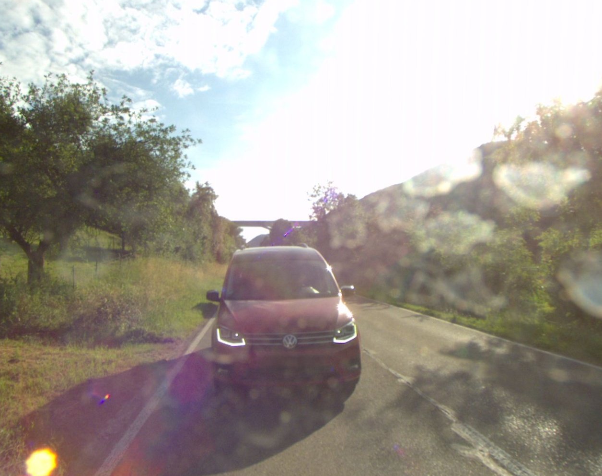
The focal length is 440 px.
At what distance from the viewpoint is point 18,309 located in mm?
9054

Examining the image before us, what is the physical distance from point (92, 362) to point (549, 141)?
46.4ft

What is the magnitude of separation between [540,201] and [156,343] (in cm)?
1626

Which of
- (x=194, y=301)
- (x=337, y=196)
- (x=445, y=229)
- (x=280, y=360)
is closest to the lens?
(x=280, y=360)

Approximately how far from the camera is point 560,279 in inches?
541

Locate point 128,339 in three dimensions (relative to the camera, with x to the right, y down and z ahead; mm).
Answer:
(-3737, 2168, 8764)

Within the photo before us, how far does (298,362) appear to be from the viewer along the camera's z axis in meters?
4.62

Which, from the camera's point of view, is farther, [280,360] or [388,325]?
[388,325]

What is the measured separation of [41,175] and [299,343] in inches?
387

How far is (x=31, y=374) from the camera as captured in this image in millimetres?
6020

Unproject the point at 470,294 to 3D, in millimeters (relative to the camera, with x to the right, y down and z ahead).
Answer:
(6178, 2189, 17249)

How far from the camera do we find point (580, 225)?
52.9ft

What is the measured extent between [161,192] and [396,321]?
7.69 m

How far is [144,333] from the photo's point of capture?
8992 mm

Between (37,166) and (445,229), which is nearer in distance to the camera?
(37,166)

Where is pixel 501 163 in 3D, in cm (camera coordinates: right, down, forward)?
(805, -299, 1953)

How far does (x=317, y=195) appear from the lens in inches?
2430

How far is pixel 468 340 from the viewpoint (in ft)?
30.3

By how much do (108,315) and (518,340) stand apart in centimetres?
862

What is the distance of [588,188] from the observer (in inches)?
539

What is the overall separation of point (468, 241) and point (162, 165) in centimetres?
1274

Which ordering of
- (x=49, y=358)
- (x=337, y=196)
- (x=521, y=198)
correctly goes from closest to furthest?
(x=49, y=358), (x=521, y=198), (x=337, y=196)

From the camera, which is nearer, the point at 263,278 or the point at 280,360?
the point at 280,360
